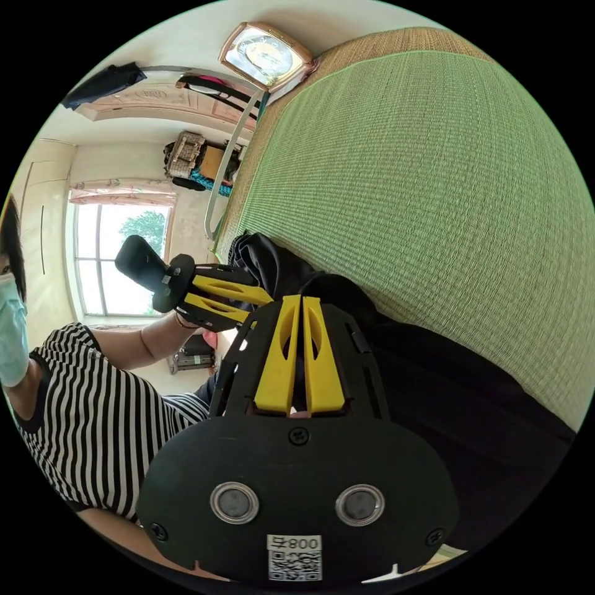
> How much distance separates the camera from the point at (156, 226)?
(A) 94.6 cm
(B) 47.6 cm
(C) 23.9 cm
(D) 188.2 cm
(D) 188.2 cm
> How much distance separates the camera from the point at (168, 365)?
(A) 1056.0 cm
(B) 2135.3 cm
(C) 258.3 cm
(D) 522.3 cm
(C) 258.3 cm
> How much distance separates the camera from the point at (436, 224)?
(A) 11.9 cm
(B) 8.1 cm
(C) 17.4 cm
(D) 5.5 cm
(A) 11.9 cm
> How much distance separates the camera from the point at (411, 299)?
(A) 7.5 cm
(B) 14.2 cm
(B) 14.2 cm
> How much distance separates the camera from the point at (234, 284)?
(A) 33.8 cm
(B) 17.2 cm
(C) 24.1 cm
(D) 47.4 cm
(B) 17.2 cm
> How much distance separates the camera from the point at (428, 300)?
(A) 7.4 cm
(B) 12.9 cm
(B) 12.9 cm
